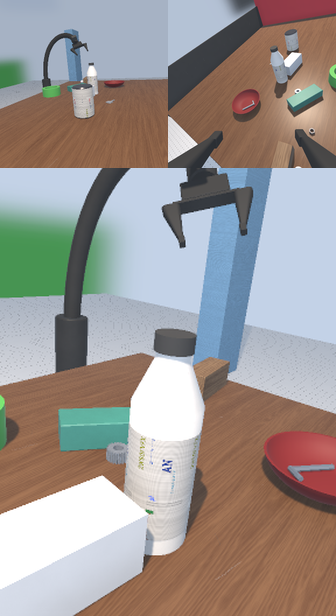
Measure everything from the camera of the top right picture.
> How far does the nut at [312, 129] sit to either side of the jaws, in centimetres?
The arm's lateral step to align the jaws with the nut at [312, 129] is 15.8 centimetres right.
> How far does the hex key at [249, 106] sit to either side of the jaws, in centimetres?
The arm's lateral step to align the jaws with the hex key at [249, 106] is 6.7 centimetres left.
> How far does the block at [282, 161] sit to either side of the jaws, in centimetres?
The arm's lateral step to align the jaws with the block at [282, 161] is 5.0 centimetres right.
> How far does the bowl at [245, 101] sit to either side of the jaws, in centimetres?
The arm's lateral step to align the jaws with the bowl at [245, 101] is 8.9 centimetres left.
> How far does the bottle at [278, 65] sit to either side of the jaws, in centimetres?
The arm's lateral step to align the jaws with the bottle at [278, 65] is 6.3 centimetres right.
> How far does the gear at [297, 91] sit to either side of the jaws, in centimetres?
The arm's lateral step to align the jaws with the gear at [297, 91] is 14.4 centimetres right.
